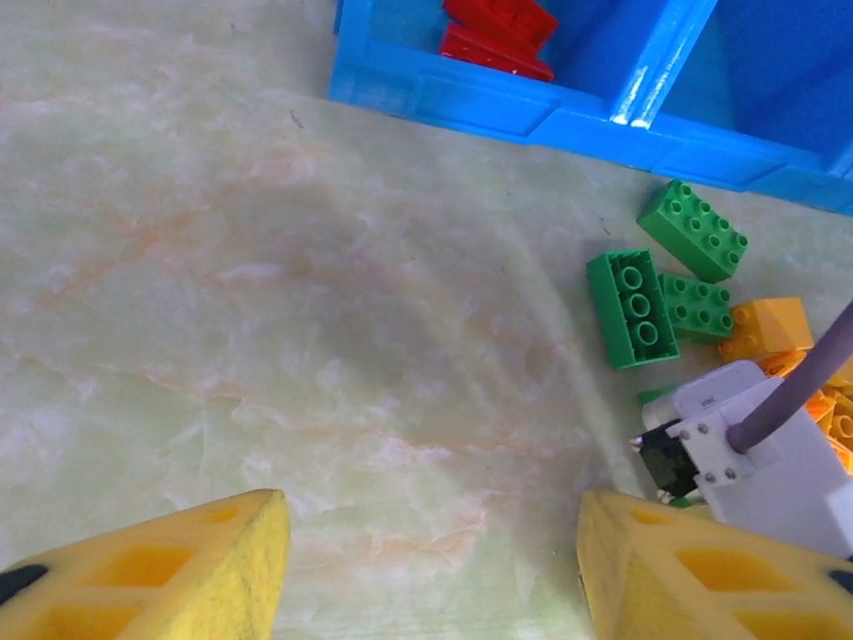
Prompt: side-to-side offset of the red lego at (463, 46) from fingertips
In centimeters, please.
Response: 1.4 cm to the right

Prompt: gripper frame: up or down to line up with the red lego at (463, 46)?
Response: up

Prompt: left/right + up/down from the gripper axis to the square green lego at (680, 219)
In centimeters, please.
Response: 14.9 cm to the right; 2.9 cm down

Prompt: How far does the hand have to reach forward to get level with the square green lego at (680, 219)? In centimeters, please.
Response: 24.1 cm

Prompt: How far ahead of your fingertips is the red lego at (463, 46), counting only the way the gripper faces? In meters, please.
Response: 0.253 m

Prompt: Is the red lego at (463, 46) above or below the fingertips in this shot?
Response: above

